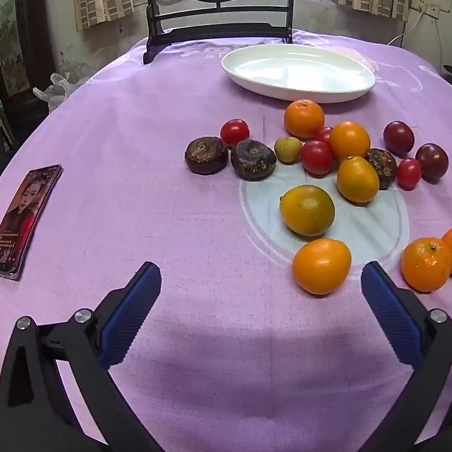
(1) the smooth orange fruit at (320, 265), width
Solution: 1.5 inches
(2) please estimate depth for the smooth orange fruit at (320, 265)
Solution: 5.5 inches
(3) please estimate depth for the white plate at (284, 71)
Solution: 15.5 inches
